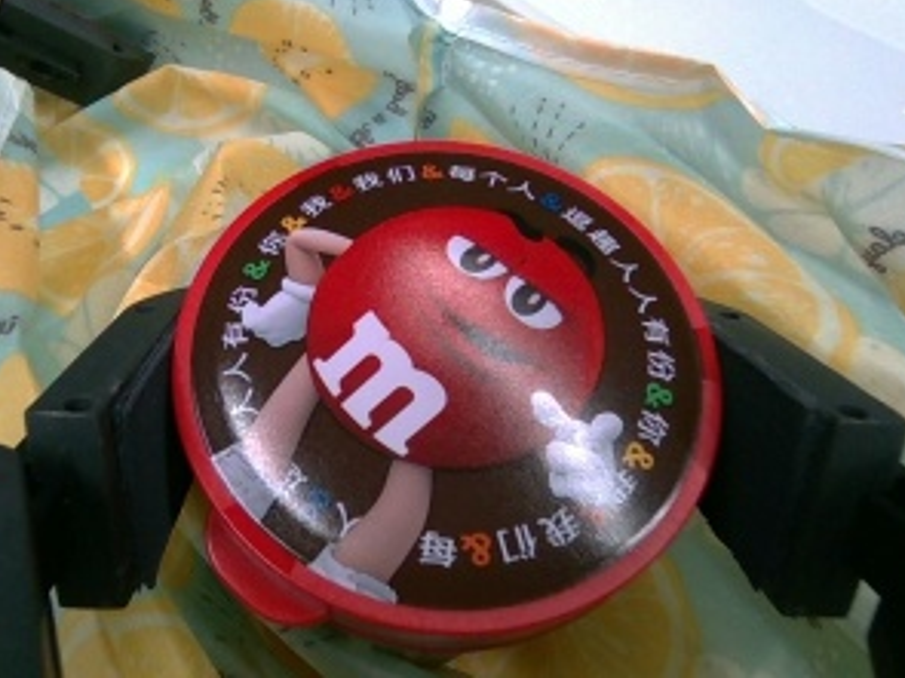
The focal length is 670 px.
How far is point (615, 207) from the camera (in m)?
0.095
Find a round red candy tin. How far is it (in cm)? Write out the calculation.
Position in the image: (446, 375)
Edges: (188, 454), (708, 330)
Span in pixels = sqrt((708 - 188)^2 + (454 - 330)^2) = 535 px
Physical span ≈ 6.7 cm
Depth = focal length * physical span / span in pixels = 670 * 6.7 / 535 = 8.4 cm
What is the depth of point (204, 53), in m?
0.176
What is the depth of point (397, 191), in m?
0.097
